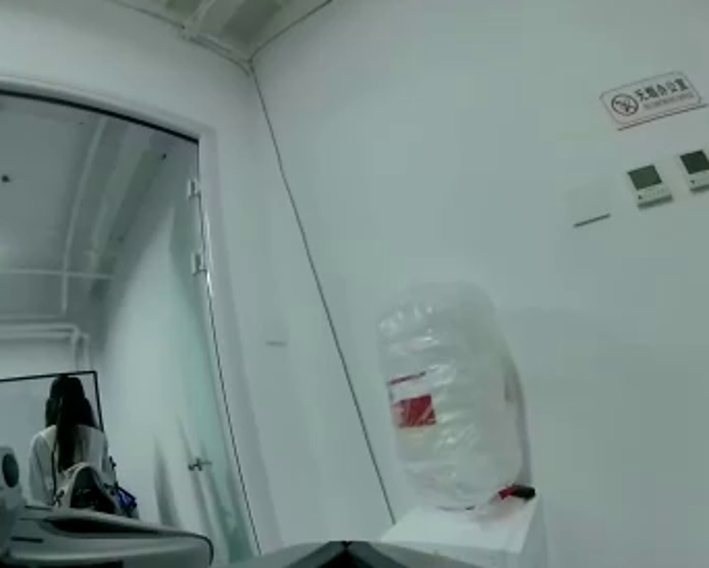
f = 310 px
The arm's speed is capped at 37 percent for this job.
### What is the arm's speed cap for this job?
The arm's speed is capped at 37 percent.

### Range to the bottle at (450, 392), in centimeters? Round it.
54

### Depth to point (270, 473), please. (Unit: centimeters) Round it.
88

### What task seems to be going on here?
Unclear; perhaps approaching the water dispenser

### How far off is the bottle at (450, 392) from point (575, 401), in centimeters? Round it.
34

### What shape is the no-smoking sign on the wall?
Rectangular

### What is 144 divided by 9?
16

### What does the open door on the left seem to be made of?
It seems to be made of glass.

